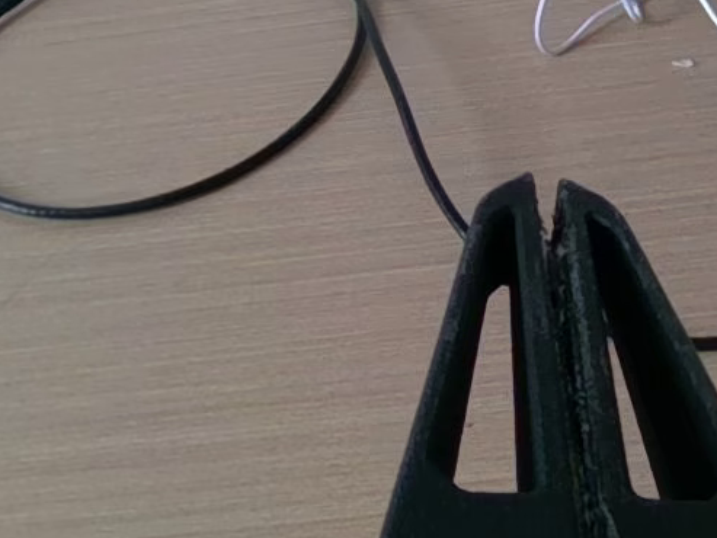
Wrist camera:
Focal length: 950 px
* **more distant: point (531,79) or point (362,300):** Point (531,79).
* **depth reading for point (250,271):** 42.0 centimeters.
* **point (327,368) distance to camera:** 37.9 centimeters.
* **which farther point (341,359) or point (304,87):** Point (304,87).
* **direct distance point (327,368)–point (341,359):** 0.6 centimeters.
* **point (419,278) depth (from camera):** 39.9 centimeters.
